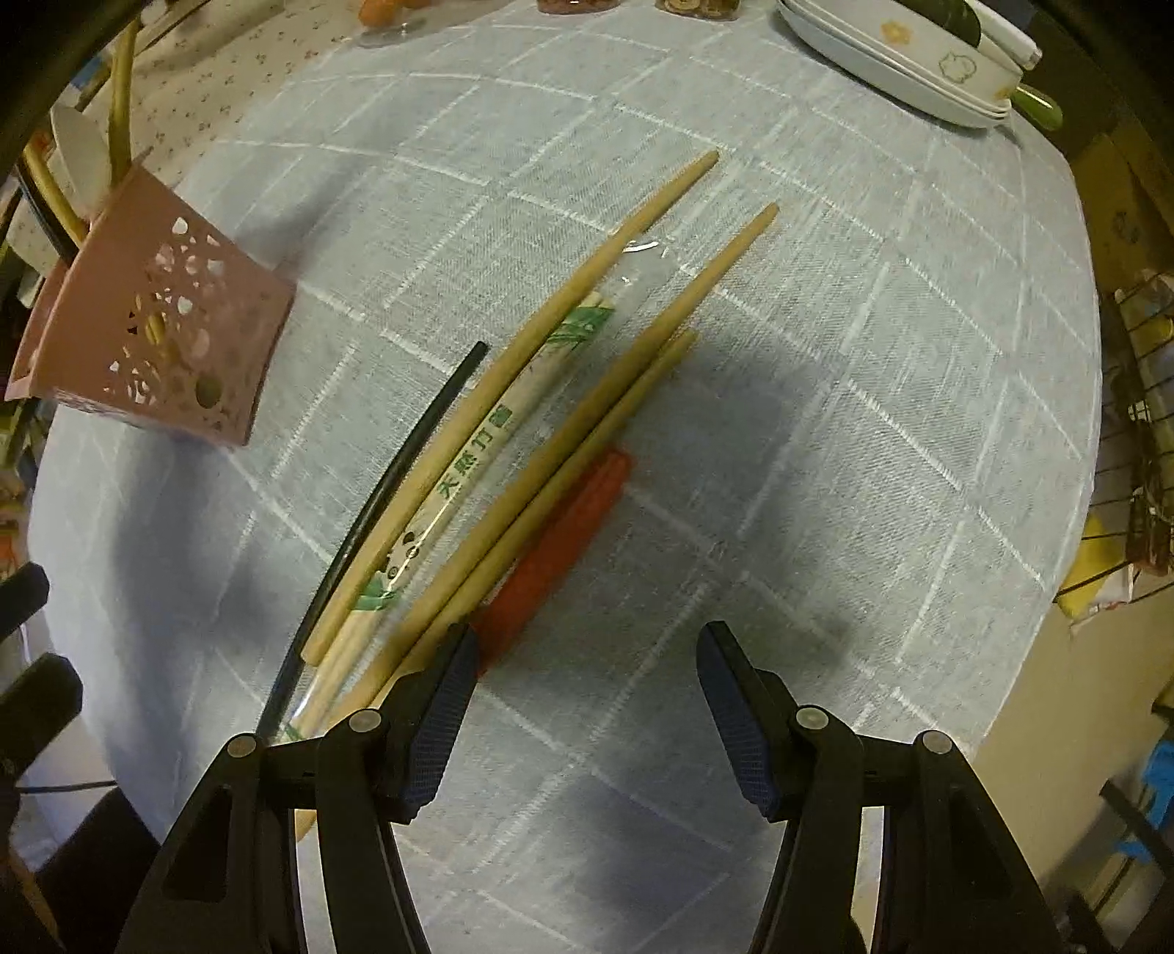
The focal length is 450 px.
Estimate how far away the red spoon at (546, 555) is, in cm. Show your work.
Physical size ~ 1.2 cm
Endpoints: (532, 544), (567, 572)
Apparent size = sqrt((567 - 532)**2 + (572 - 544)**2) = 45 px
Distance from the camera = focal length * physical size / apparent size = 450 * 1.2 / 45 = 12.0 cm
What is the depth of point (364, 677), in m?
0.12
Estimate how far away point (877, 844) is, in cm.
10.9
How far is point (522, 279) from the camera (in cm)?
13.4
